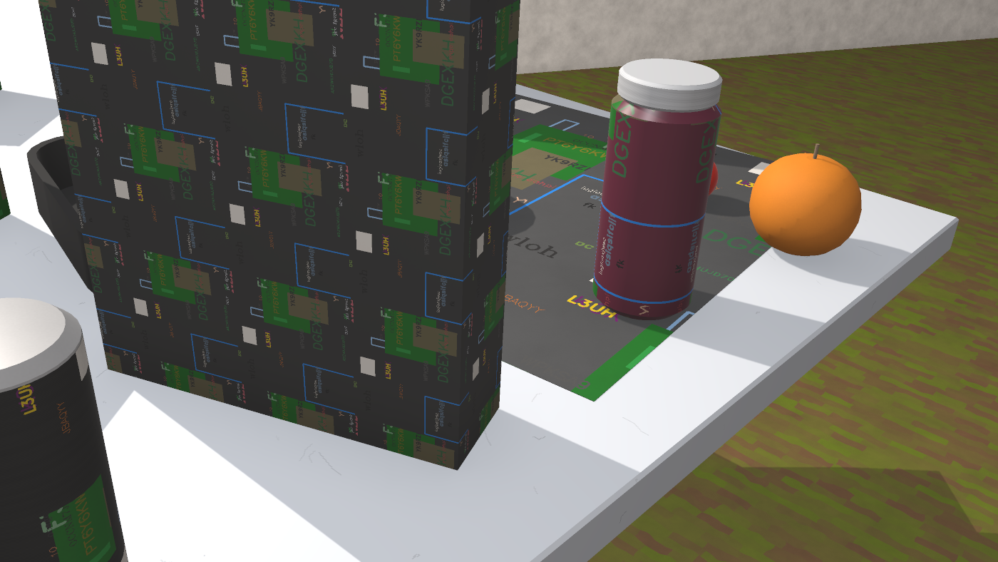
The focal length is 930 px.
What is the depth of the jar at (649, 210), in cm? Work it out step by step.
Physical size ≈ 15.3 cm
Endpoints: (633, 318), (674, 59)
Apparent size = √((674 − 633)² + (318 − 59)²) = 262 px
Distance = focal length × physical size ÷ apparent size = 930 × 15.3 ÷ 262 = 54.3 cm
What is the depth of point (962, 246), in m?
2.142
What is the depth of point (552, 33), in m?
3.207
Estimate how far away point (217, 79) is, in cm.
39.1
